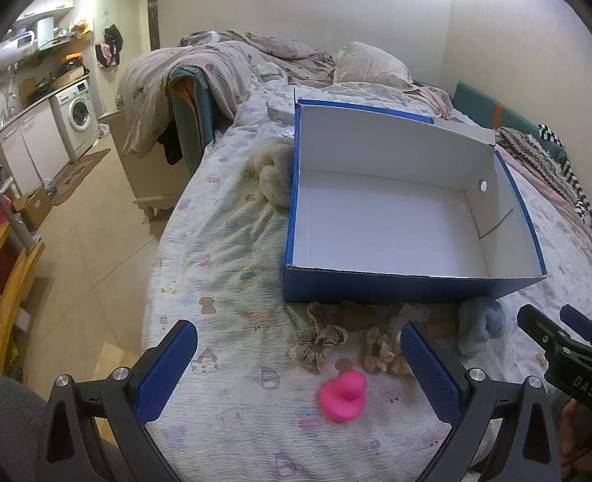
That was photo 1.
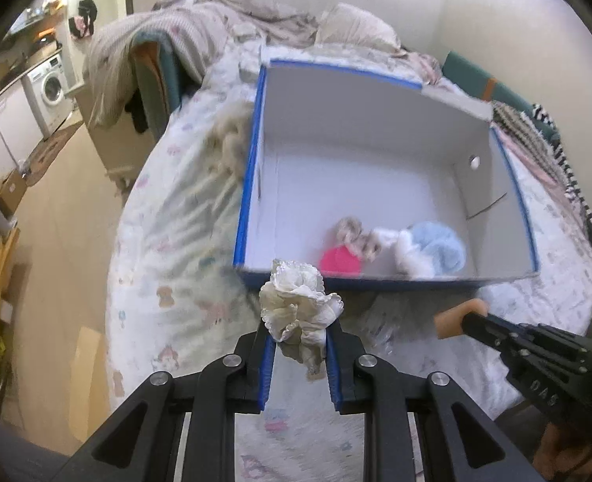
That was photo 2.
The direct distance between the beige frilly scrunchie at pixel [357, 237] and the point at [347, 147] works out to 6.5 inches.
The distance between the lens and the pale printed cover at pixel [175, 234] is 10.9 inches.
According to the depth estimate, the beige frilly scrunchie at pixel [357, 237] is 9.6 inches from the camera.
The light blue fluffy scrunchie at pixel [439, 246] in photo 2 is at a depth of 8.7 inches.
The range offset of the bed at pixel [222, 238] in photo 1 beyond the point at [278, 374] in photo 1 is 4.8 inches.
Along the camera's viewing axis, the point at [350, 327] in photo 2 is 9.4 inches out.
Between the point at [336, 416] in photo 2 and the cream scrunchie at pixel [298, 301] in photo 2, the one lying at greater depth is the point at [336, 416] in photo 2.
